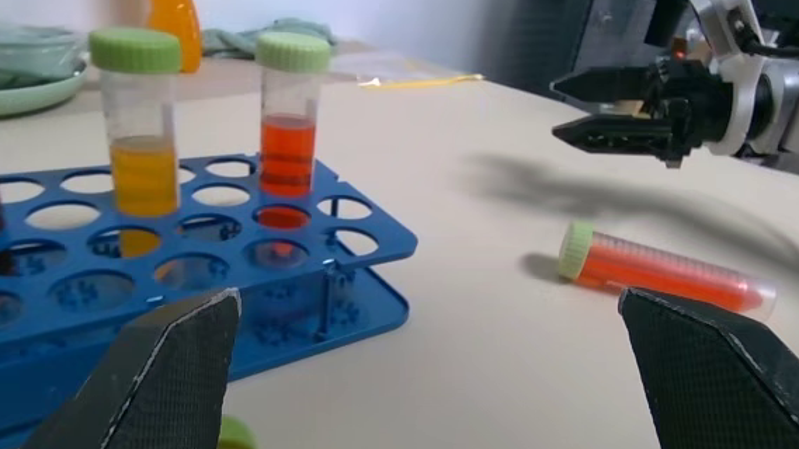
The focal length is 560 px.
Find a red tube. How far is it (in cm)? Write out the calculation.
Position in the image: (660, 272)
Endpoints: (560, 247), (758, 311)
Apparent span = sqrt((758 - 560)**2 + (311 - 247)**2) = 208 px
Actual span ~ 11.2 cm
Depth = focal length * actual span / apparent span = 560 * 11.2 / 208 = 30.2 cm
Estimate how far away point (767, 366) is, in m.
0.067
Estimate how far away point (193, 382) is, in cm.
8.0
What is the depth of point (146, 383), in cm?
6.6
